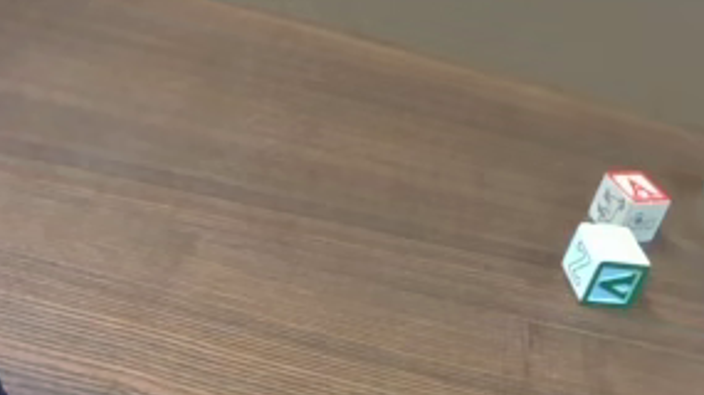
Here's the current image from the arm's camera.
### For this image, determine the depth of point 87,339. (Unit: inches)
12.8 inches.

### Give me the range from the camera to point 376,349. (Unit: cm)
35.2 centimeters.

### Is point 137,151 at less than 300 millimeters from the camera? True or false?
False.

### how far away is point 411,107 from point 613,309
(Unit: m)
0.201 meters.

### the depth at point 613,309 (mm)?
408 millimeters.

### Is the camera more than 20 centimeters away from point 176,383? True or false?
True.

